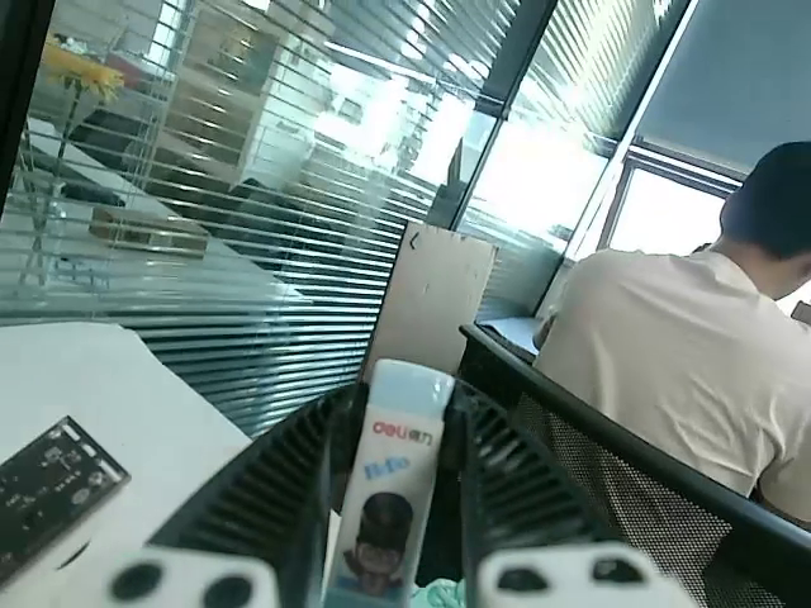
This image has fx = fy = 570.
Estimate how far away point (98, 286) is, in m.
0.73
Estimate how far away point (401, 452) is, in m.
0.12
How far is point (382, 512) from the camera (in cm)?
12.4
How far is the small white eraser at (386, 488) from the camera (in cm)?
12.2
